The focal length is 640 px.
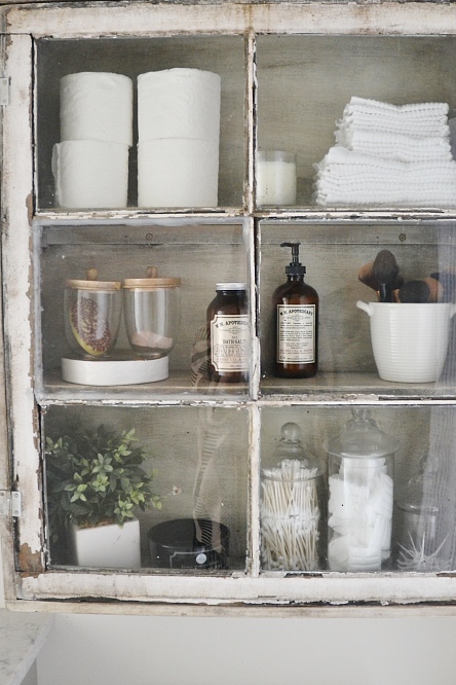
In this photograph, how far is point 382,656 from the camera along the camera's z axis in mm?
1468

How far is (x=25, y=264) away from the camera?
3.65ft

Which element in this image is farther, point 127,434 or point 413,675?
point 413,675

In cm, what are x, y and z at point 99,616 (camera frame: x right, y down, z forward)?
(-29, 62, 149)

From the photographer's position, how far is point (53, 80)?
3.63ft

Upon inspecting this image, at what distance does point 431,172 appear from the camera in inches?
43.2

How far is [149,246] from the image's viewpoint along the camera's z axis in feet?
3.80

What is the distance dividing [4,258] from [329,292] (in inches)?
22.7

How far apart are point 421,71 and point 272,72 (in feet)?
0.85

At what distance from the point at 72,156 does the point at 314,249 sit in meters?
0.46

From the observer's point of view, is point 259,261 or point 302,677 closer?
point 259,261

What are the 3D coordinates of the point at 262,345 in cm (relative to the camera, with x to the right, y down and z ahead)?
(6, 0, 112)

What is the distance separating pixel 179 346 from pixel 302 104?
48 cm

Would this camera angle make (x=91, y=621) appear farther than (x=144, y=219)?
Yes

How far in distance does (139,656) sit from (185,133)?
3.81 ft

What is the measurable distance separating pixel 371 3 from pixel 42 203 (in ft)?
2.15

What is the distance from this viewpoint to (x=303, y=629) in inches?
57.9

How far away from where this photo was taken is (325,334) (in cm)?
115

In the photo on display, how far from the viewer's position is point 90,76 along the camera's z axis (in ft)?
3.65

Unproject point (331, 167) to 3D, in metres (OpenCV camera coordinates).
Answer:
(0.18, -0.31, 1.11)

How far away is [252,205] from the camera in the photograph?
1.08m
